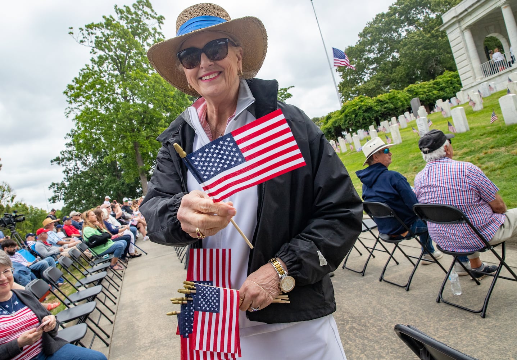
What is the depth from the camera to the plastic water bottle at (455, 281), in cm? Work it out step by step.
Opposite edges: (453, 268), (459, 295)
Real size across the line of sight ≈ 30.6 cm
Size in the image = √((459 - 453)² + (295 - 268)²) = 28 px
Focal length ≈ 320 px
Depth = focal length × real size / size in the image = 320 × 30.6 / 28 = 349.7 cm
